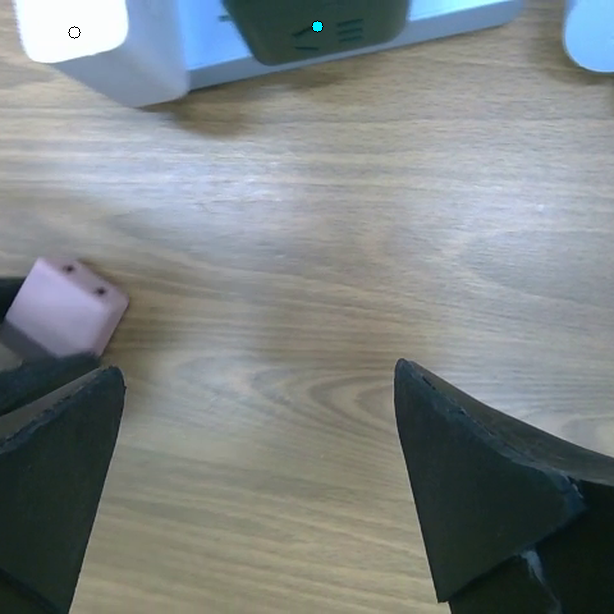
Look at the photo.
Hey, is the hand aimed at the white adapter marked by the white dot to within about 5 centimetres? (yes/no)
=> no
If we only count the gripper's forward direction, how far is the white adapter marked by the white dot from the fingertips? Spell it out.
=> seven centimetres
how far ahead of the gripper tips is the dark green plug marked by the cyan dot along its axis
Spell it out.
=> nine centimetres
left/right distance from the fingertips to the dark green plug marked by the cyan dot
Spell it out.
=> right: two centimetres
